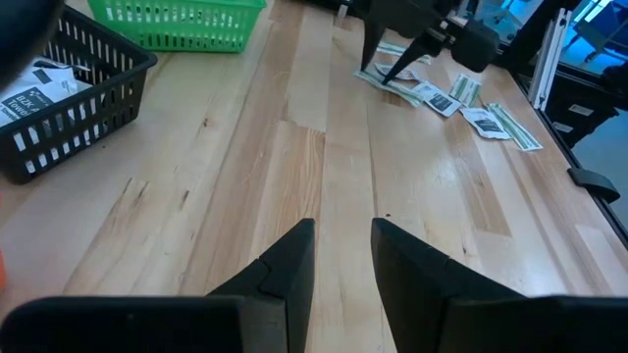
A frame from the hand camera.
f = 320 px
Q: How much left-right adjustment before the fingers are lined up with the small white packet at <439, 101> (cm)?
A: Right: 14.4 cm.
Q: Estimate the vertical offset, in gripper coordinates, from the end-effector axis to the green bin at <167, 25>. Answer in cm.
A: Up: 9.0 cm.
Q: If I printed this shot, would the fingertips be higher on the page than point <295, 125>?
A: No.
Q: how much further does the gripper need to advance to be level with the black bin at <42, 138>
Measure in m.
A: About 0.073 m.
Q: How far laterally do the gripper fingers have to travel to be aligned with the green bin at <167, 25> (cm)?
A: Left: 14.6 cm.
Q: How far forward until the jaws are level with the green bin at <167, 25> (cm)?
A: About 21.9 cm.
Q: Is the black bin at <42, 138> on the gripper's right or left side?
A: Left.
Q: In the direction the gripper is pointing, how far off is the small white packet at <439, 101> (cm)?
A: About 31.5 cm.
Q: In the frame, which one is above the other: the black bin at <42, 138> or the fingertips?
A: The black bin at <42, 138>.
